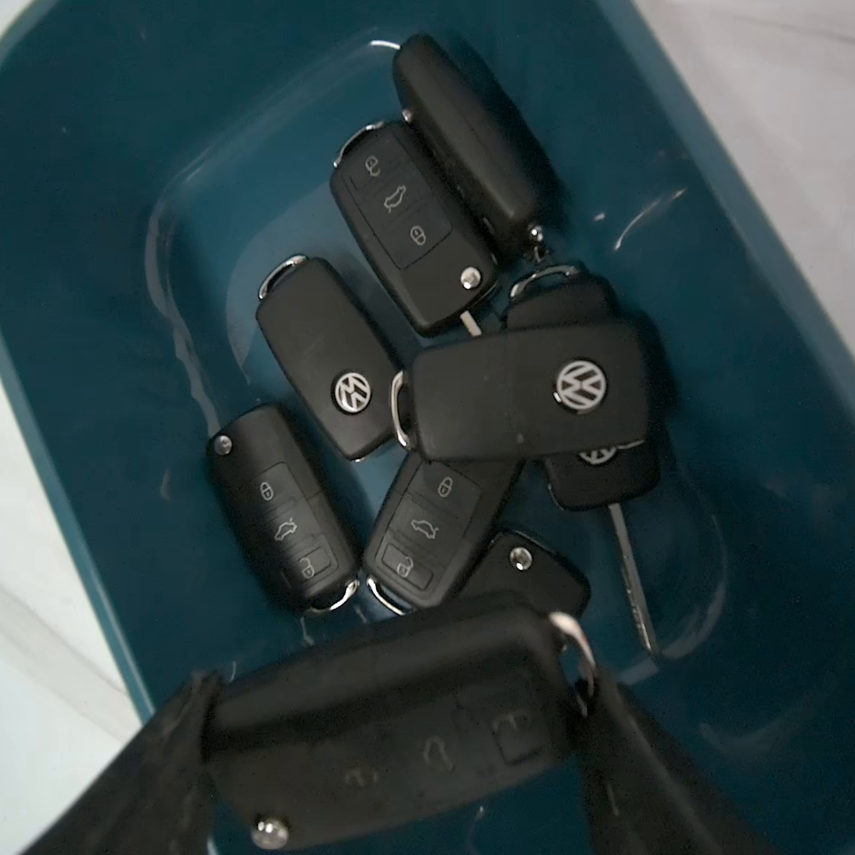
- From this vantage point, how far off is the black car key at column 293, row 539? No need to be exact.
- 6 in.
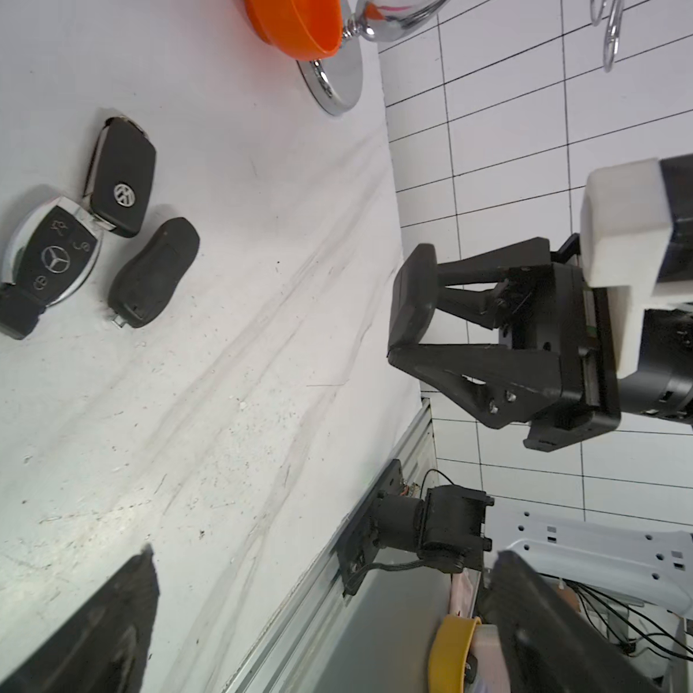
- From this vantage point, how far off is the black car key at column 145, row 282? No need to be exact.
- 10 in.
